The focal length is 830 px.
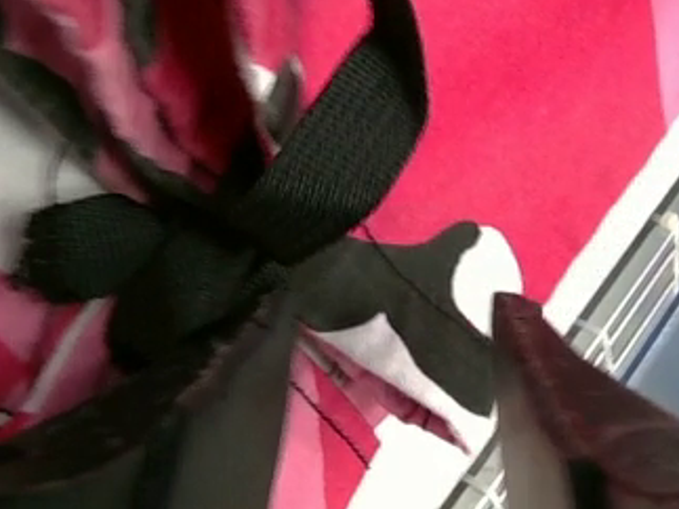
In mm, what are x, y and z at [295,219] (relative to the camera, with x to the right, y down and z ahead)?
(-6, -5, 127)

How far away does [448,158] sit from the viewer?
0.17 m

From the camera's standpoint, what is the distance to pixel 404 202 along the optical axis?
166 mm

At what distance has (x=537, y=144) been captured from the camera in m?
0.19

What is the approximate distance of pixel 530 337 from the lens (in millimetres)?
116

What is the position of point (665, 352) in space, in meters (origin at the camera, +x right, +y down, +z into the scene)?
(0.196, 0.059, 0.484)

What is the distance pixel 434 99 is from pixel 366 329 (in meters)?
0.05

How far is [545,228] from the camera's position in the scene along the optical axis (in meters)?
0.20

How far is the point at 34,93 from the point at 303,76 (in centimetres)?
4.1

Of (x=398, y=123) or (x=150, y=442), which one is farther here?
(x=398, y=123)

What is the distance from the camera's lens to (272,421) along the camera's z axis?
0.465ft

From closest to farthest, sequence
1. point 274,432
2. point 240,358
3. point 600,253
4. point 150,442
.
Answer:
point 150,442
point 240,358
point 274,432
point 600,253

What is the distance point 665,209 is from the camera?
0.38 metres

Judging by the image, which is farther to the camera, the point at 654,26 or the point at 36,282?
the point at 654,26

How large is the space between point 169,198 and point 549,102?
9.9 centimetres

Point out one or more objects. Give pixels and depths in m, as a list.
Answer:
- knotted black strap (328, 148): 0.122 m

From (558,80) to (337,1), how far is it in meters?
0.07

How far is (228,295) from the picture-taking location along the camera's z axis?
0.449 ft
